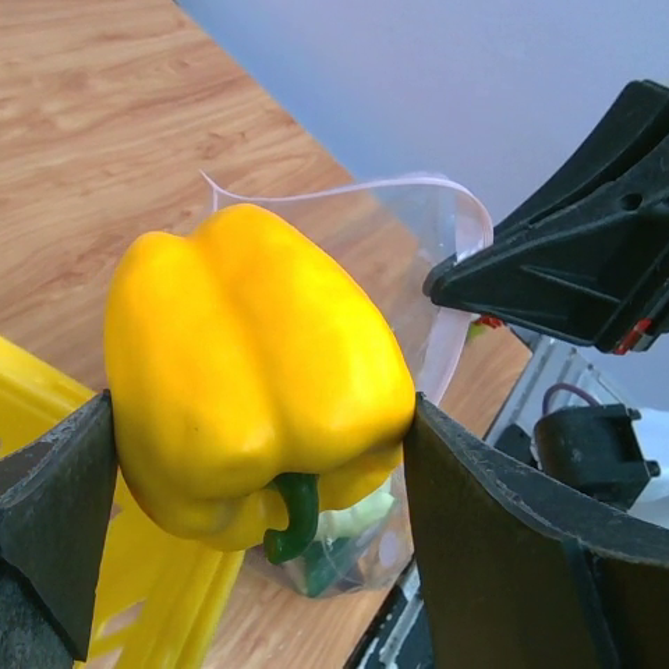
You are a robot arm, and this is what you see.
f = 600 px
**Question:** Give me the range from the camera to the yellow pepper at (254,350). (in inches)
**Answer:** About 5.1 in

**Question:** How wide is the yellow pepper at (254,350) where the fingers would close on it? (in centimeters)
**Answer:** About 6.8 cm

